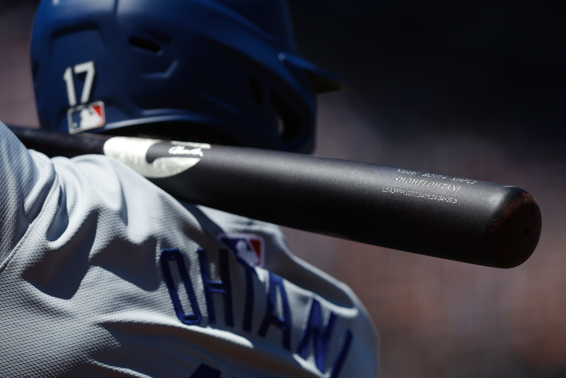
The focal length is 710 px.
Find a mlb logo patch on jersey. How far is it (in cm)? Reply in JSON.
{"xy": [245, 246], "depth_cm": 85.4}
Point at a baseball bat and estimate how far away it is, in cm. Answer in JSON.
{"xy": [331, 194], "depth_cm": 64.5}
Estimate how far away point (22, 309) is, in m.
0.652
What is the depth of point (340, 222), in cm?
64.6
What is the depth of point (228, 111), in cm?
94.3
